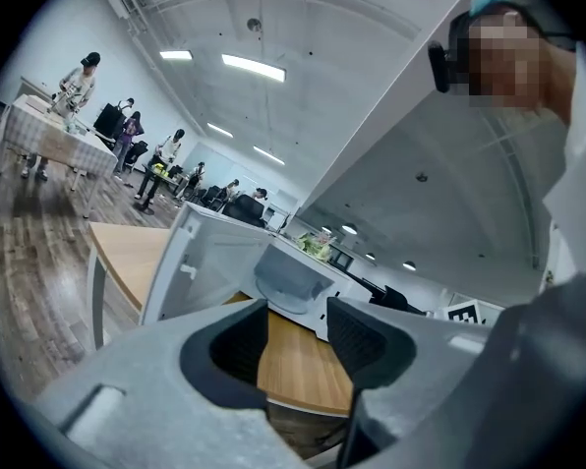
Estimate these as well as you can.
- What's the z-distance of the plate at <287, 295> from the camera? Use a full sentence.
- From the viewpoint of this photo, the plate at <287, 295> is 2.1 feet away.
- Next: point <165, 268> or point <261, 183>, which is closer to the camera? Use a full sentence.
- Of point <165, 268> and point <261, 183>, the one in front from the camera's view is point <165, 268>.
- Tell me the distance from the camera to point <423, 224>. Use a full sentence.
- Looking through the camera, point <423, 224> is about 9.8 feet away.
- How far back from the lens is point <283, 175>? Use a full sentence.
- The scene depth at point <283, 175> is 17.2 feet.
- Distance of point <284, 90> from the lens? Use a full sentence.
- Looking through the camera, point <284, 90> is about 7.4 feet away.
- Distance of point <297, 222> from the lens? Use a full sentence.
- From where the picture was taken, point <297, 222> is about 18.2 feet away.
